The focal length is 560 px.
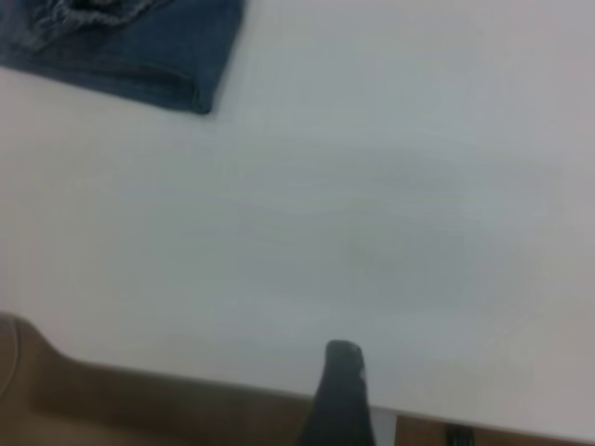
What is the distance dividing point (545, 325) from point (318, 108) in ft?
0.82

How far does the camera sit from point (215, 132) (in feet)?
1.59

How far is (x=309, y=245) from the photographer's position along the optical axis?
44.0 cm

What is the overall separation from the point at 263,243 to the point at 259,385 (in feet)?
0.35

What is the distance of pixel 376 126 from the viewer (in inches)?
18.86

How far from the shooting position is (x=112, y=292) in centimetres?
43.4

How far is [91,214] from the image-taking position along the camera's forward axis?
0.46 meters

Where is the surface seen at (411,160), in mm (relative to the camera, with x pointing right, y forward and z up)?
(97, 465, 56)

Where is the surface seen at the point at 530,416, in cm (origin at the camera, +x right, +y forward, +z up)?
(16.1, 38.7, -12.8)

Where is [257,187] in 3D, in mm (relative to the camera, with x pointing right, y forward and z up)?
(-29, 462, 34)

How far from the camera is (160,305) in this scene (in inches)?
16.87

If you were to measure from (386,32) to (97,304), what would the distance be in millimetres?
343

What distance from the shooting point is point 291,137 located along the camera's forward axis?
479mm

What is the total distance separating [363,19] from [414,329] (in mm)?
290

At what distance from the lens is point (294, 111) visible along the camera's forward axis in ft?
1.60

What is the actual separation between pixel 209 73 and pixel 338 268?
20.1cm

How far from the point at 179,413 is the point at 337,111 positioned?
27.3 cm

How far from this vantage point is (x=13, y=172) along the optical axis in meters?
0.48
